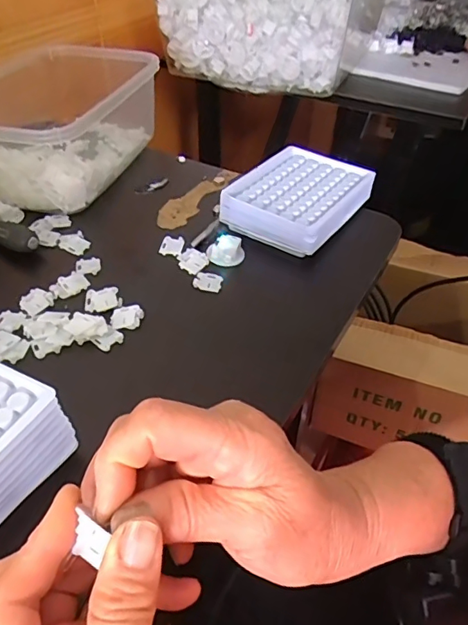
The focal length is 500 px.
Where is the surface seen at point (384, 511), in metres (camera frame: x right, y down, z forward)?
(0.074, 0.098, 0.246)

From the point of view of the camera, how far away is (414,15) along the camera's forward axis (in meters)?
1.062

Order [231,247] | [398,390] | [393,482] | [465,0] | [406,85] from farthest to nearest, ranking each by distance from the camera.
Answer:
[465,0] → [406,85] → [398,390] → [231,247] → [393,482]

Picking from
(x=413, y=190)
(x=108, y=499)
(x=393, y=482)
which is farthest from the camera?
(x=413, y=190)

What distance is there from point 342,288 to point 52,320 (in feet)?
0.786

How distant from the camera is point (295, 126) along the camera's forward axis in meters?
0.883

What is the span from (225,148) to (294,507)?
4.366ft

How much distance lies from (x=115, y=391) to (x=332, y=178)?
29.5 centimetres

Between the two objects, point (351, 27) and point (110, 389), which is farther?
point (351, 27)

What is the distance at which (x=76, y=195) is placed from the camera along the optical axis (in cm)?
48.1

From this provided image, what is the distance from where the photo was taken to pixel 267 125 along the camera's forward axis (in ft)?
4.151

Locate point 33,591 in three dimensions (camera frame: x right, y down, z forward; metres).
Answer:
(-0.073, 0.102, 0.179)

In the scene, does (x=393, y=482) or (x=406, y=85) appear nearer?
(x=393, y=482)

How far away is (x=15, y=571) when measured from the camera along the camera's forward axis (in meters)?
0.181

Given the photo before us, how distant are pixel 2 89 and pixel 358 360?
554mm

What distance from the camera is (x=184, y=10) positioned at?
0.690m

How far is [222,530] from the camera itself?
20.3cm

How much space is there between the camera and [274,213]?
1.432 ft

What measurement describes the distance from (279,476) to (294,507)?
0.014 m

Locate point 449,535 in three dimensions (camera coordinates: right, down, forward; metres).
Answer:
(0.115, 0.120, 0.270)

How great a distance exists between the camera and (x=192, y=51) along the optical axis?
71.5 centimetres

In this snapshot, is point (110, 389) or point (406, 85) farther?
point (406, 85)

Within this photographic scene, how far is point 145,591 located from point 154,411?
0.065 metres
